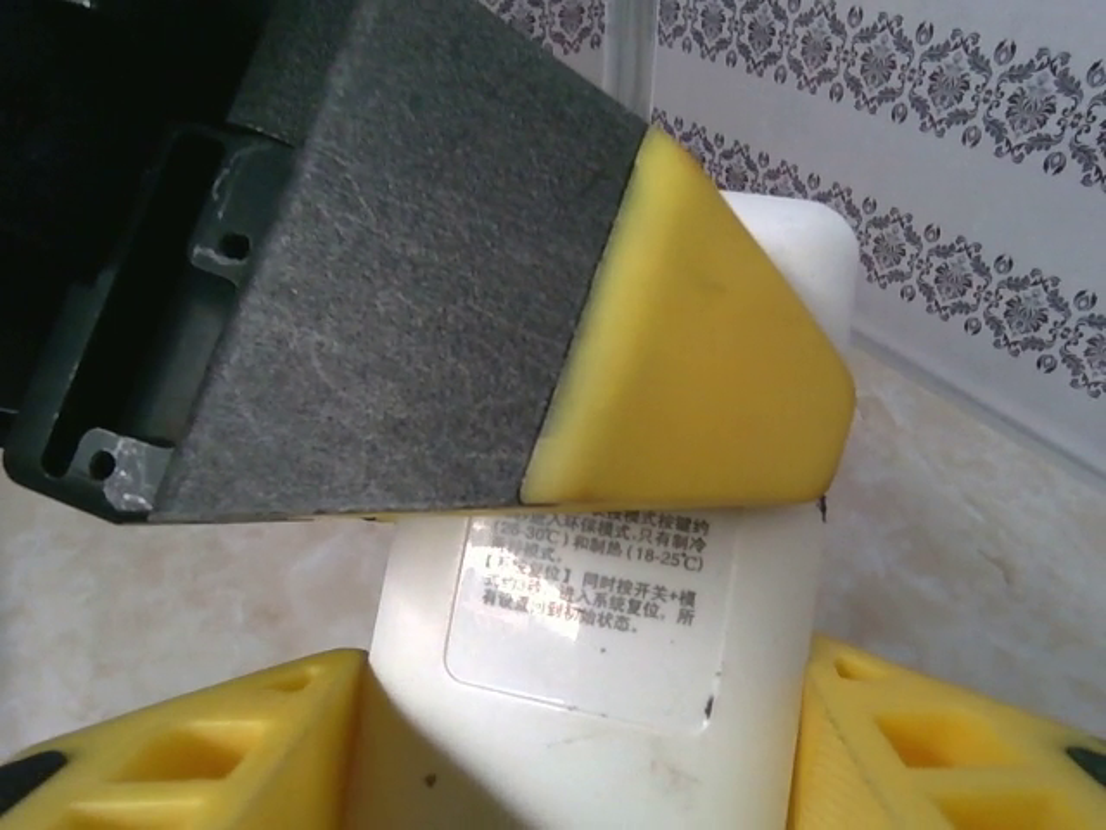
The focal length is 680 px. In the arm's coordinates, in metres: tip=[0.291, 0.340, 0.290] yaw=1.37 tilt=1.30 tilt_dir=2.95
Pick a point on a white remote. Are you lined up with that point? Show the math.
White remote: at (598, 606)
Going straight down, the gripper lands at: (557, 679)
Gap right in the image: about 0.005 m
Gap up in the image: about -0.003 m
Image right, in the arm's axes = (cos(yaw), sin(yaw)) = (cos(1.37), sin(1.37)) = (0.199, 0.980)
Image up, in the arm's axes = (-sin(yaw), cos(yaw)) = (-0.980, 0.199)
Move = gap right * image right + gap up * image up = 0.005 * (0.199, 0.980) + (-0.003) * (-0.980, 0.199) = (0.004, 0.004) m
Goal = tip + move = (0.291, 0.340) + (0.004, 0.004) = (0.295, 0.344) m
Length of the move = sqrt(0.004^2 + 0.004^2) = 0.006 m
Lined up (within 0.02 m)? 0.006 < 0.02, so yes
